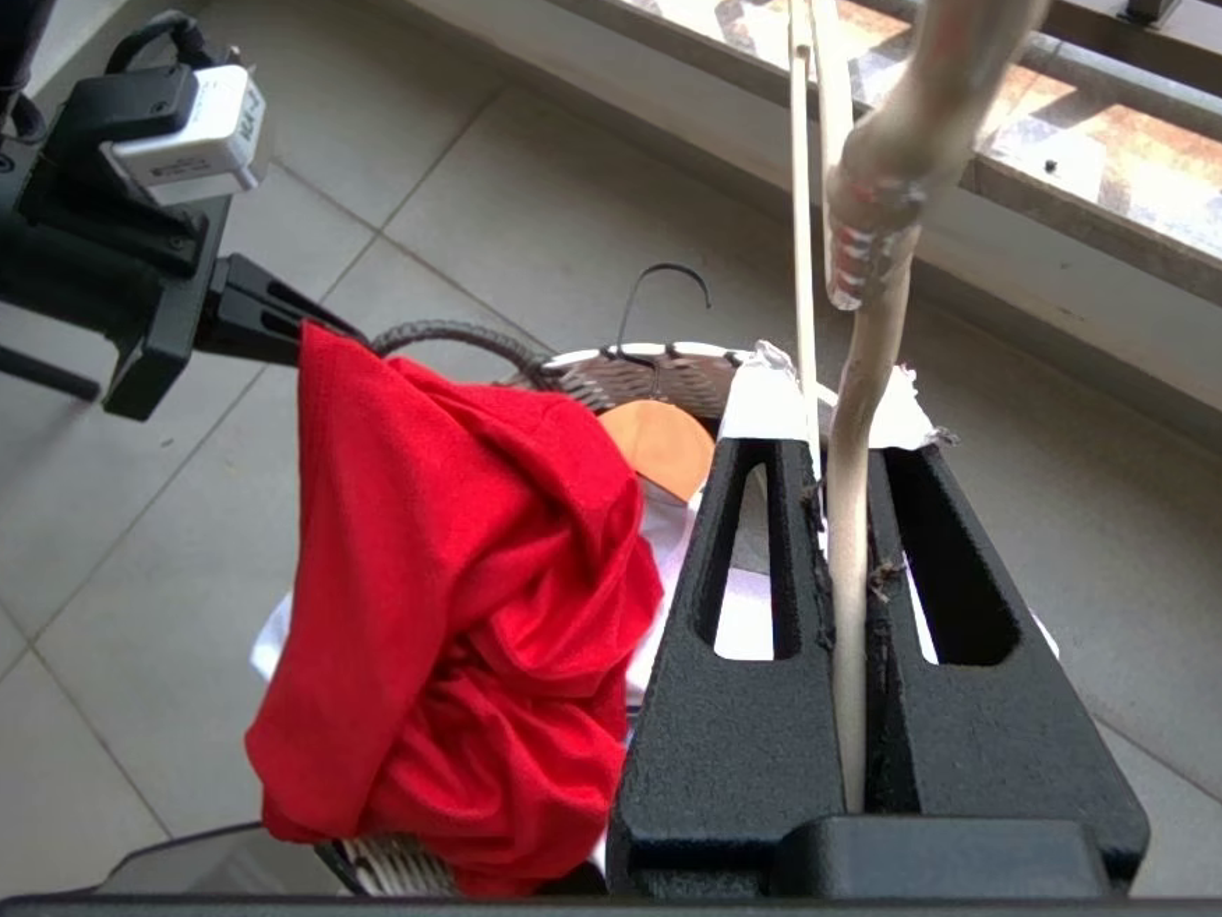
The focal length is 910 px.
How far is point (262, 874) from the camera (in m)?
0.585
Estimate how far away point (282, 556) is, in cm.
97.9
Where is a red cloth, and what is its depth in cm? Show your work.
Pixel: (437, 733)
Opposite edges: (294, 596), (637, 644)
Span in pixels = √((637 − 294)² + (644 − 596)²) = 346 px
Real span ≈ 16.1 cm
Depth = focal length × real span ÷ span in pixels = 910 × 16.1 ÷ 346 = 42.3 cm
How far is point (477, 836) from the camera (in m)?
0.418
